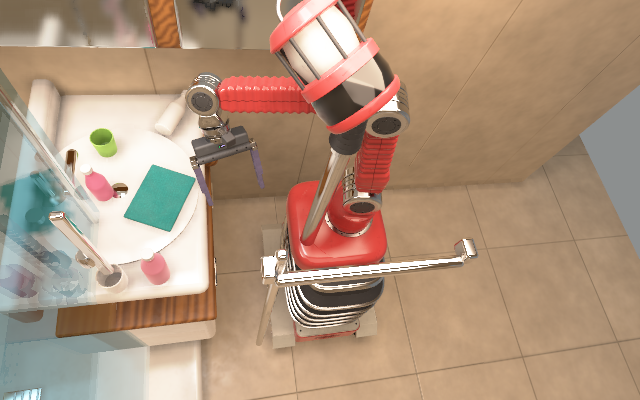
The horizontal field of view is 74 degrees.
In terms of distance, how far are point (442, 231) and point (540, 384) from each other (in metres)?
0.92

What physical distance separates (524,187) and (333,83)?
7.877ft

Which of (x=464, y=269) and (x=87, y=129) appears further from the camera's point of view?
(x=464, y=269)

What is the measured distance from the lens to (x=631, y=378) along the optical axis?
228.4 centimetres

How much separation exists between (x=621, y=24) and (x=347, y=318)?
4.973 ft

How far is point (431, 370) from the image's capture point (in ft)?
6.99

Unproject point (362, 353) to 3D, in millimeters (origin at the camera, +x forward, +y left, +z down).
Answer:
(2110, -210, 759)

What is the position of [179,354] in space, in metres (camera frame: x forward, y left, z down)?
(1.922, 0.632, 0.695)

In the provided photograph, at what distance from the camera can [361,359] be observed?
2.10 m

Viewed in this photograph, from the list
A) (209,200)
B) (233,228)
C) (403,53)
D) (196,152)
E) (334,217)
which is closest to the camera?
(196,152)

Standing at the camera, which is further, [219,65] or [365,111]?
[219,65]

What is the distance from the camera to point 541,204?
2699mm

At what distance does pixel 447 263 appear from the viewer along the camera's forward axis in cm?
92.6

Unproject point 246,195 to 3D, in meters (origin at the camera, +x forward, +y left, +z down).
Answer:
(2.350, 0.404, -0.025)

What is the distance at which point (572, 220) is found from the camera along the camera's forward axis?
8.803ft

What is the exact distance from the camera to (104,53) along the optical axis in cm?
133.5

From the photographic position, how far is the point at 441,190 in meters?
2.62

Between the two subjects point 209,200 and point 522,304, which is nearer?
point 209,200

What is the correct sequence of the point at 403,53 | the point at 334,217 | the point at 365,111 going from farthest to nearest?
the point at 403,53 → the point at 334,217 → the point at 365,111

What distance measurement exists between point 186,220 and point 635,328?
8.357 ft

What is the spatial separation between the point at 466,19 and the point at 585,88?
845mm

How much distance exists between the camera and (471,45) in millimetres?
1547

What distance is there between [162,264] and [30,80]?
79.8 centimetres
